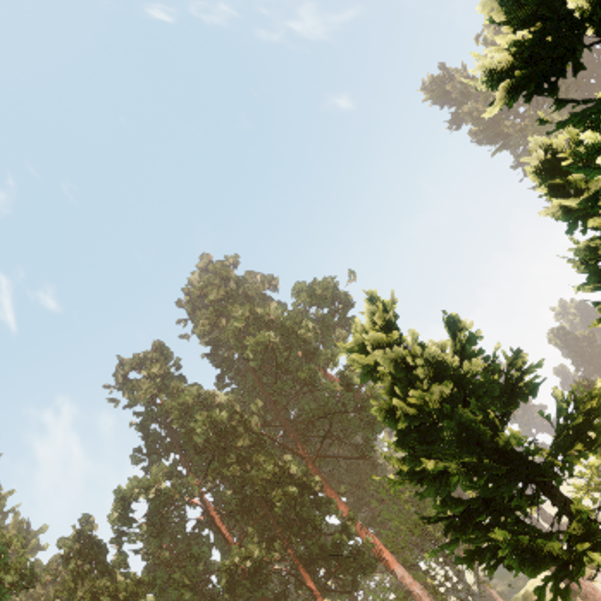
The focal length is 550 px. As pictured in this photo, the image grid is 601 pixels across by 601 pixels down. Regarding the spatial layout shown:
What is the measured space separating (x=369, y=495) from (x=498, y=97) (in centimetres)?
5379

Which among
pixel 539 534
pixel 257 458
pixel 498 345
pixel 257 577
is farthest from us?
pixel 257 458

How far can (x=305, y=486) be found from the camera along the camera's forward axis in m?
33.5

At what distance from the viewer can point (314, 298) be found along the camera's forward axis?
2060 inches

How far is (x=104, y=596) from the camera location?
90.7 ft

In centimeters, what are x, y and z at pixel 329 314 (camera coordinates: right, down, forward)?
(253, 149, 5426)

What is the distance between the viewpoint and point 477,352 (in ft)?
48.7

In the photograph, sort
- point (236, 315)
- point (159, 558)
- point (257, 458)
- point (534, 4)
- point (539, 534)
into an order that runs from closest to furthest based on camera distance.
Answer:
point (534, 4), point (539, 534), point (257, 458), point (159, 558), point (236, 315)

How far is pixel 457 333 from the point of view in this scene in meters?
14.2

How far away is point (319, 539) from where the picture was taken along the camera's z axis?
34363 millimetres

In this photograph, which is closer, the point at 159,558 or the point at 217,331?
the point at 159,558

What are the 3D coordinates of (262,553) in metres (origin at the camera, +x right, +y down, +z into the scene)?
(-2.34, 14.75, 31.48)

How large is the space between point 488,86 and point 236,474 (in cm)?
3312

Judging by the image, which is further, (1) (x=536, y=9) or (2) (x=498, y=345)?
(2) (x=498, y=345)

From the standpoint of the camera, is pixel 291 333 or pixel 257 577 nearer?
pixel 257 577

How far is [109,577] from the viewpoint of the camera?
30869mm

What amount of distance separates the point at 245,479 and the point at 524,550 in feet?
88.2

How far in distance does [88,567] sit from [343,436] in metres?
22.4

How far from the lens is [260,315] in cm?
4834

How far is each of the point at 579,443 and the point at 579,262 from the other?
460cm

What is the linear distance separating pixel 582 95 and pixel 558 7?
299 ft

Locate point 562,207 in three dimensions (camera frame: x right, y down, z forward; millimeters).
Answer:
(4796, -1701, 10981)

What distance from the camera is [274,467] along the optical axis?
32806 mm
